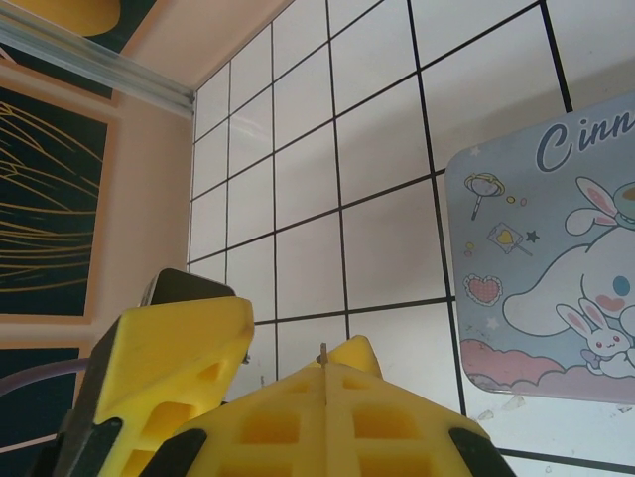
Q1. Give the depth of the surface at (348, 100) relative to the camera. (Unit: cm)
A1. 39.9 cm.

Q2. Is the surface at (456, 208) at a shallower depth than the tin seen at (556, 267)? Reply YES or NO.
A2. NO.

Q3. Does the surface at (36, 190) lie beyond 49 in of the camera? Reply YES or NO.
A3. NO.

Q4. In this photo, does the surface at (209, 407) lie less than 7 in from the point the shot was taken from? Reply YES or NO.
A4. YES.

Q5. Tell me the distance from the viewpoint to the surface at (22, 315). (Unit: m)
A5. 0.497 m.

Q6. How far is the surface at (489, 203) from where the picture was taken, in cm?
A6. 20.4 cm.

